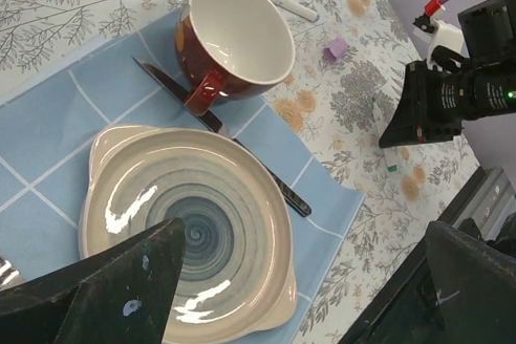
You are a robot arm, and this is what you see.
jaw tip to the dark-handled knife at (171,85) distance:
29.7 cm
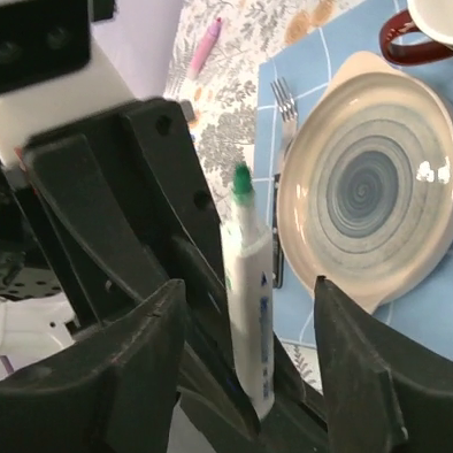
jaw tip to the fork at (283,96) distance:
36.6 cm
